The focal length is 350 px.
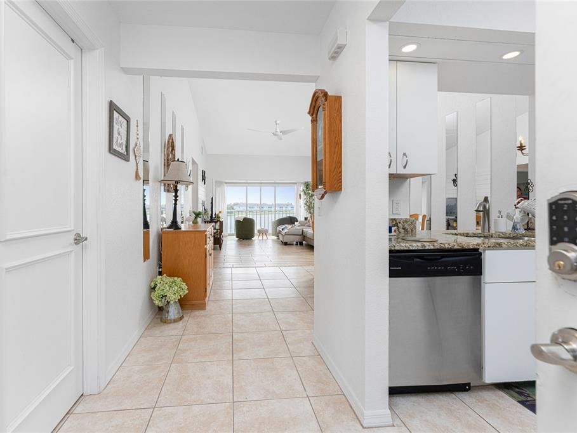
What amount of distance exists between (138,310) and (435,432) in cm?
238

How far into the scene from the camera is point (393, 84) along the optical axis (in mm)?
2401

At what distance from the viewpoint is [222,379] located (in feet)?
7.37

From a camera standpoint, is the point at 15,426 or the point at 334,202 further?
the point at 334,202

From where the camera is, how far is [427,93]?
2432 millimetres

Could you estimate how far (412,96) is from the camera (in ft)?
7.93

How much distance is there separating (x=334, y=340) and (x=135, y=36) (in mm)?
2574

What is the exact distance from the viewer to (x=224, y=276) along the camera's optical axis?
5.63 metres

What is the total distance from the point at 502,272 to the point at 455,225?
6.54 ft

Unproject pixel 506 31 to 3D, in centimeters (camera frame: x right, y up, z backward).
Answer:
(130, 111, -206)

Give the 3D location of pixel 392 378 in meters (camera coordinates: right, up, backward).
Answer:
(0.61, -0.94, -2.02)

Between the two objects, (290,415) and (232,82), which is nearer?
(290,415)

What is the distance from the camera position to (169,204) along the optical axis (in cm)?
488

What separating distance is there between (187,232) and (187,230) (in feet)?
0.18

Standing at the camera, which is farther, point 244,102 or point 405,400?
point 244,102

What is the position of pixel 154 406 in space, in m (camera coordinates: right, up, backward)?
(-0.75, -1.06, -1.96)

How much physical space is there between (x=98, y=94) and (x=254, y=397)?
2022 mm

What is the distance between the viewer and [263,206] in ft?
43.6

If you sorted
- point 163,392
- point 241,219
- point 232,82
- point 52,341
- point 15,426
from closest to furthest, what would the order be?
point 15,426 < point 52,341 < point 163,392 < point 232,82 < point 241,219

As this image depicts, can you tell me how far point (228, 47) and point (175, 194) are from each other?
1912mm

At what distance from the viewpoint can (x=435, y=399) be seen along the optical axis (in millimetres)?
2024

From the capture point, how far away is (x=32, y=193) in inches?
61.3

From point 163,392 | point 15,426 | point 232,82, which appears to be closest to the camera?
point 15,426
